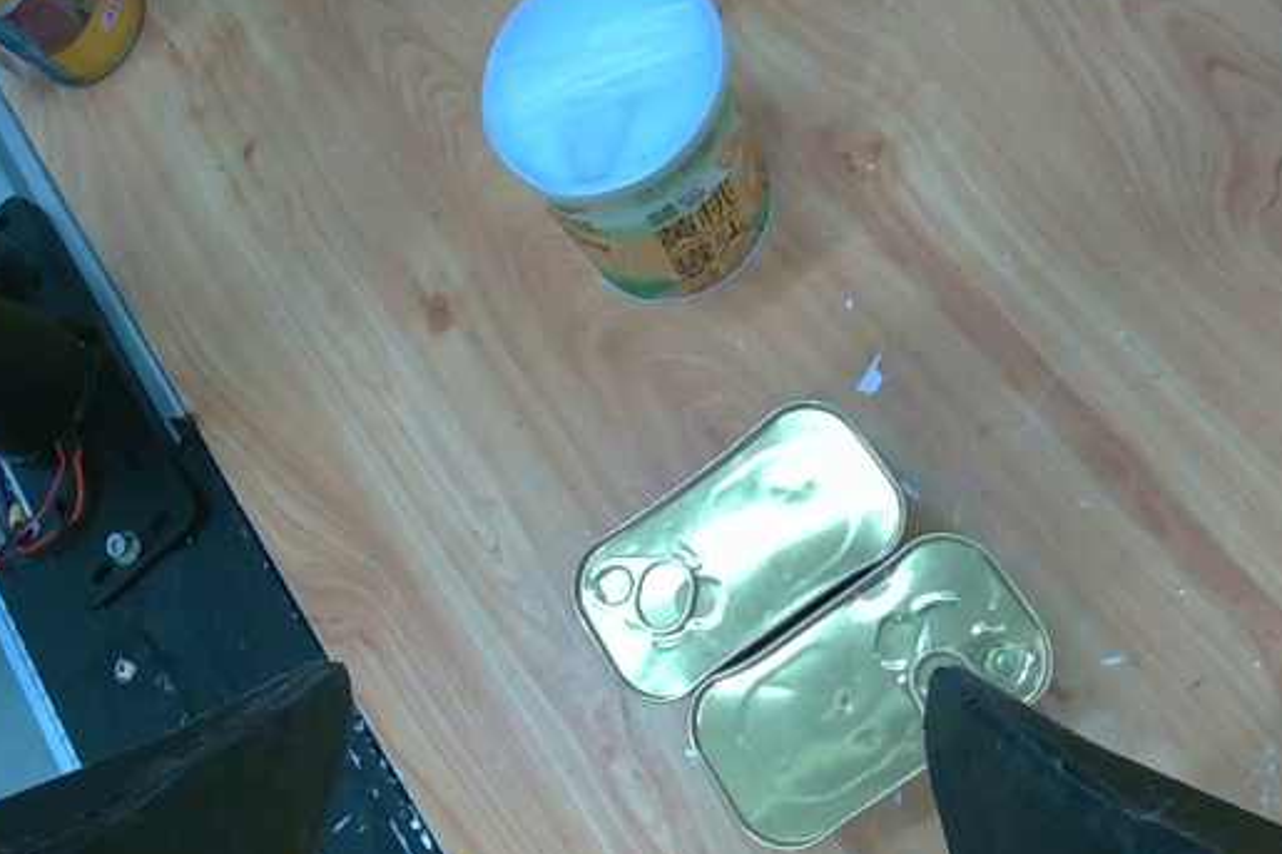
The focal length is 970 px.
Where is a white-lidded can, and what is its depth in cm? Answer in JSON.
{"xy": [613, 110], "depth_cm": 27.8}
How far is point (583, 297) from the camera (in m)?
0.37
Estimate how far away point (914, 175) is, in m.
0.34
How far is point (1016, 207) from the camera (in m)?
0.33
